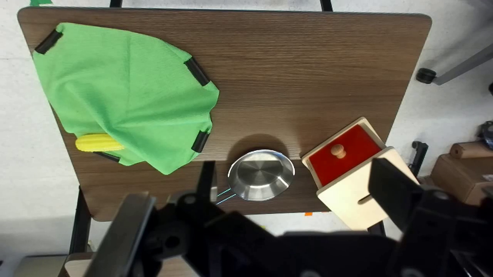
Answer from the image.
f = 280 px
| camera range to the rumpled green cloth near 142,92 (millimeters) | 461 |
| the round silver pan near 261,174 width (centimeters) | 13.6 |
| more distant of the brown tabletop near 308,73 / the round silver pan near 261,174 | round silver pan |
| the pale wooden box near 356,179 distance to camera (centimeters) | 45.9 |
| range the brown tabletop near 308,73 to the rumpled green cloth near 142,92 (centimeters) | 27.5 |
